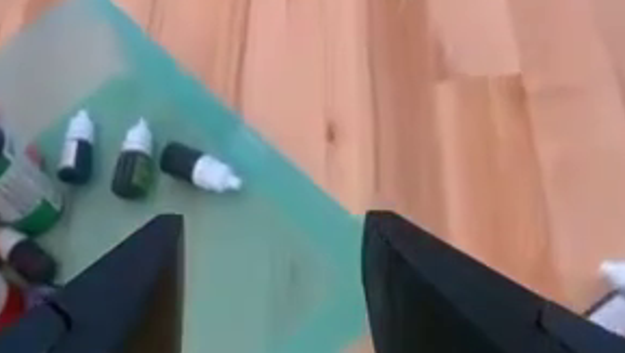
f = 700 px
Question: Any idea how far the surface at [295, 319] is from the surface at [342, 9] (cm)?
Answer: 19.9

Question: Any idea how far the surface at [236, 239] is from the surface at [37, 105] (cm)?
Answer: 16.2

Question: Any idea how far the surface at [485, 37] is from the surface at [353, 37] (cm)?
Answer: 7.4

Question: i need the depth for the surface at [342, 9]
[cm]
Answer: 43.8

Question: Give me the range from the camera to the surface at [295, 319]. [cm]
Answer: 34.0

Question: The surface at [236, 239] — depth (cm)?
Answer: 36.6

